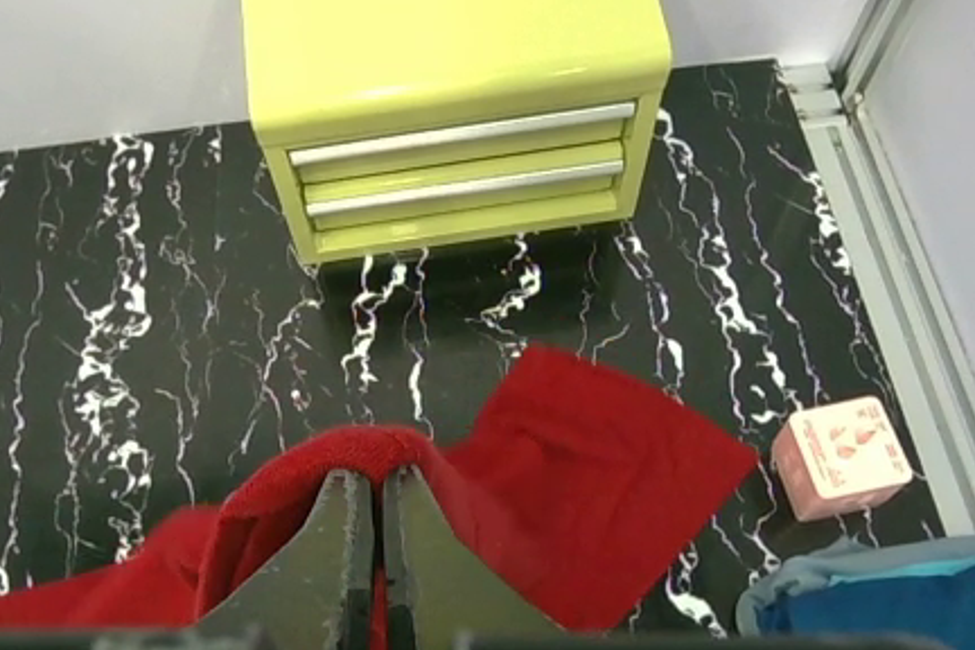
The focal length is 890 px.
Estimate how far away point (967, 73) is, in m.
0.645
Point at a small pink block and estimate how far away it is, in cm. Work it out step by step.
Location: (838, 457)
Endpoints: (783, 482), (895, 433)
Span in pixels = sqrt((895 - 783)**2 + (482 - 433)**2) = 122 px
Real span ~ 7.6 cm
Distance = focal length * real span / span in pixels = 890 * 7.6 / 122 = 55.4 cm
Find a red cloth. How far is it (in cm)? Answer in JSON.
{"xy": [583, 481], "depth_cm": 62.8}
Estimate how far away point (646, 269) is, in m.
0.703
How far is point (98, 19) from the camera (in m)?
0.694
